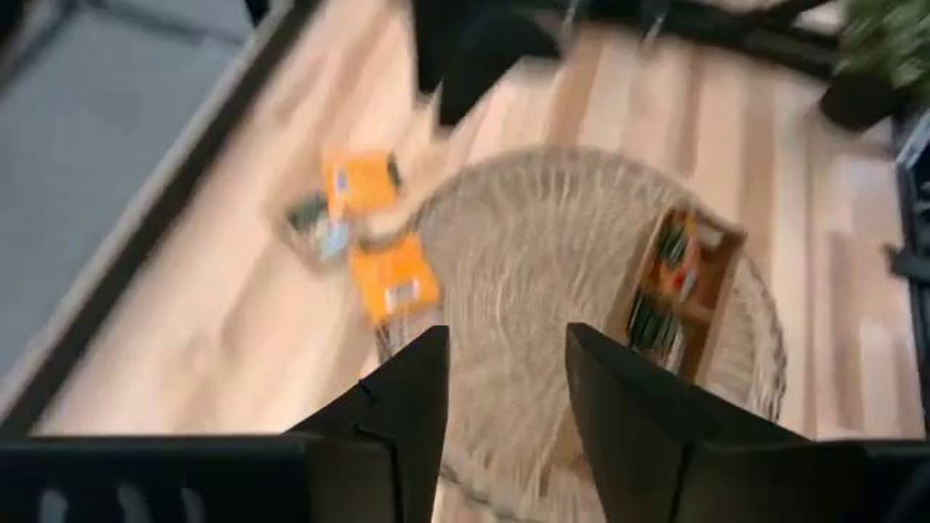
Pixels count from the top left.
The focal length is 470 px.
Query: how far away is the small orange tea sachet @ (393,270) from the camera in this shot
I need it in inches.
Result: 17.6
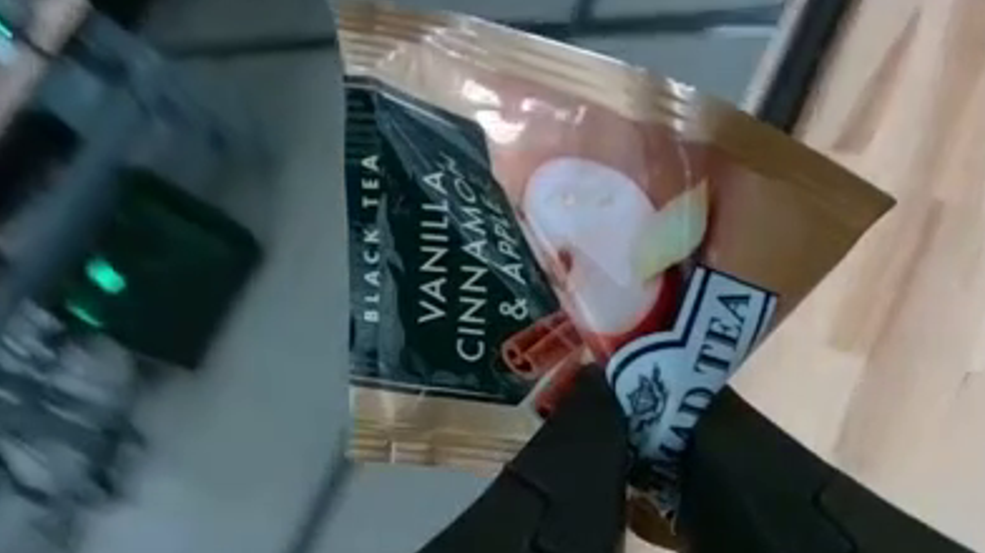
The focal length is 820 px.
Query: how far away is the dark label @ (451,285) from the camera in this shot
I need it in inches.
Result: 4.3
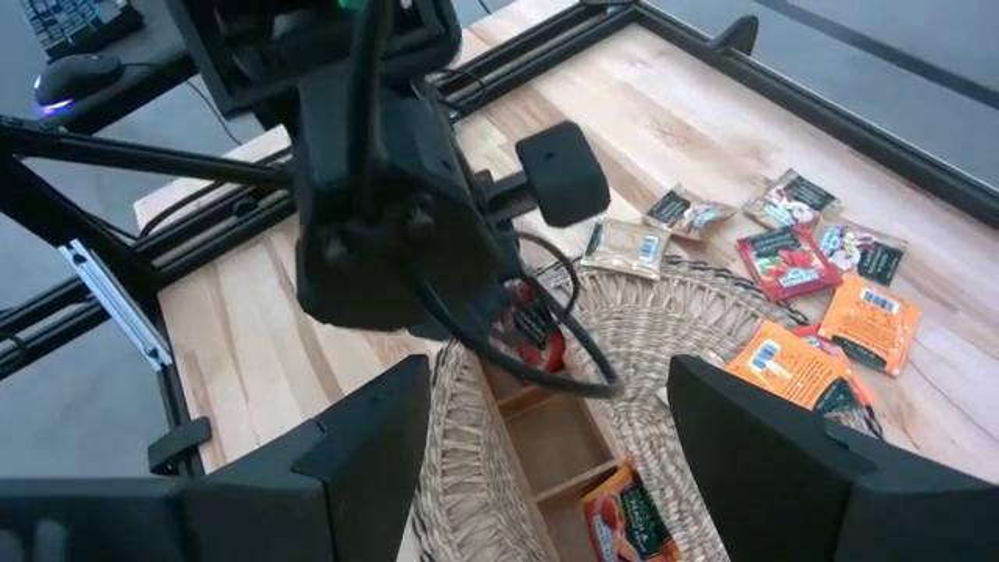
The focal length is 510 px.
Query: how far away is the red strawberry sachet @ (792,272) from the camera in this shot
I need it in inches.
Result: 18.2
